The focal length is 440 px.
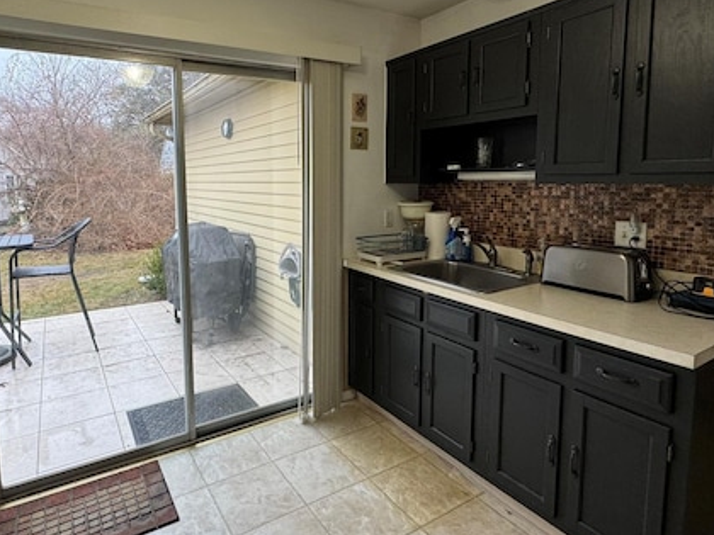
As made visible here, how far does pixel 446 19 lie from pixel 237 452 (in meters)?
2.87

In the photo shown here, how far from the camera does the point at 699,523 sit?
171 cm

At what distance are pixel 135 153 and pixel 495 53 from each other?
1917 millimetres

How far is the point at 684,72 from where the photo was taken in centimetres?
170

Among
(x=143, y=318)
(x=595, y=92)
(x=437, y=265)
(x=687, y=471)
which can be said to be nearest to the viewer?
(x=687, y=471)

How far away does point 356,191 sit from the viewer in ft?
9.20

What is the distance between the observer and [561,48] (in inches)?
78.3

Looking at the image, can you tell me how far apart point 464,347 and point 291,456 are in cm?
108

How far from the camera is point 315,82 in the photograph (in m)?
2.41

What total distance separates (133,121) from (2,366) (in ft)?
4.73

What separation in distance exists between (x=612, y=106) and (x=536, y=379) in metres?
1.15

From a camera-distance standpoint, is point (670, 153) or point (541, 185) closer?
point (670, 153)

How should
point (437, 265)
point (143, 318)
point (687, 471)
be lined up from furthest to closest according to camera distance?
point (437, 265) > point (143, 318) > point (687, 471)

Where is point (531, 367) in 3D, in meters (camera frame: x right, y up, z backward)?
(0.67, -0.38, -1.93)

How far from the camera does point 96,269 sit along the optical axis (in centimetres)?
212

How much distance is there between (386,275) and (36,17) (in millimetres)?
2062

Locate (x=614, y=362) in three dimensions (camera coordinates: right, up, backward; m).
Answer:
(0.84, -0.30, -1.67)

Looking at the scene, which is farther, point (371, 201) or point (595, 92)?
point (371, 201)

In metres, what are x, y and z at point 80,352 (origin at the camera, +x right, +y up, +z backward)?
(-1.55, -0.47, -2.28)

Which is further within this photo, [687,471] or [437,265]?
[437,265]

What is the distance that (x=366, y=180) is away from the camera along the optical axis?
284 cm

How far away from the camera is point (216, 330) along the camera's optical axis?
266 cm

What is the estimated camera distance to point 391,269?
2.62 m
